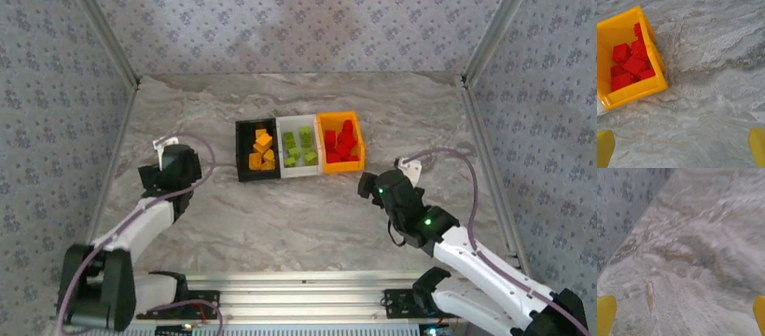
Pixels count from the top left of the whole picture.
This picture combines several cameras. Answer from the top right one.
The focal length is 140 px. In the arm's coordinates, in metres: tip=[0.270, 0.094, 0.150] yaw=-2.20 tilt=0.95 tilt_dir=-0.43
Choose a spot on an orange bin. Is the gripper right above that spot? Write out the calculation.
Orange bin: pixel (599, 45)
Where the gripper would land: (705, 146)
Offset right in the image ≈ -0.196 m
Offset up in the image ≈ 0.198 m
Image right, in the arm's axes = (cos(yaw), sin(yaw)) = (cos(-2.20), sin(-2.20)) = (-0.589, -0.808)
Image up, in the arm's axes = (-sin(yaw), cos(yaw)) = (0.808, -0.589)
Move = offset right × image right + offset up × image up = -0.196 × (-0.589, -0.808) + 0.198 × (0.808, -0.589) = (0.275, 0.042) m
Goal = tip + move = (0.270, 0.094) + (0.275, 0.042) = (0.545, 0.136) m
Length of the move = √(0.275² + 0.042²) = 0.278 m
Lined up (within 0.02 m)? 0.278 ≥ 0.02, so no
